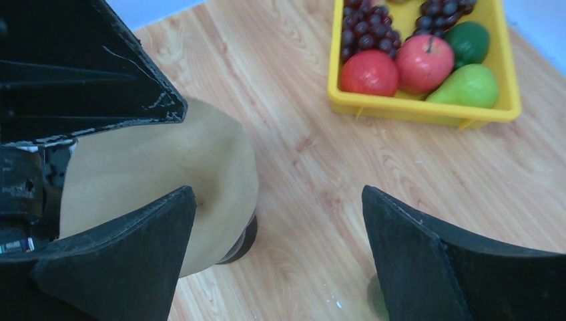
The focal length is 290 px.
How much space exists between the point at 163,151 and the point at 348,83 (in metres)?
0.28

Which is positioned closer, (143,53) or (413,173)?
(143,53)

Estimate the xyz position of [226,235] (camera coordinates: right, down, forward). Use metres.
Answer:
(-0.031, 0.044, 0.165)

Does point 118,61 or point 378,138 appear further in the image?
point 378,138

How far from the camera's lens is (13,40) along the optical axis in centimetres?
9.6

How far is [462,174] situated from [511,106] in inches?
4.06

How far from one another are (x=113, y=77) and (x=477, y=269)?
0.459 ft

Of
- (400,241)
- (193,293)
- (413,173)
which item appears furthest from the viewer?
(413,173)

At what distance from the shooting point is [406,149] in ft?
1.34

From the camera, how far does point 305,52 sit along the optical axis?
1.530 feet

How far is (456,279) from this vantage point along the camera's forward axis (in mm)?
71

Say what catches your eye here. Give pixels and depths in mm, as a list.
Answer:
- filter [167,167]: 182 mm

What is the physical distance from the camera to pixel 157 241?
0.10m

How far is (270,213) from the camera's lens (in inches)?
14.84

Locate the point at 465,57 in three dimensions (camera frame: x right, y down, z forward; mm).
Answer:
(260, -141, 398)

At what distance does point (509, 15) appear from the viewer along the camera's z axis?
0.51 metres

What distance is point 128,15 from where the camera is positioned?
0.49 m

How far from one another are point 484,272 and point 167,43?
51.9 cm
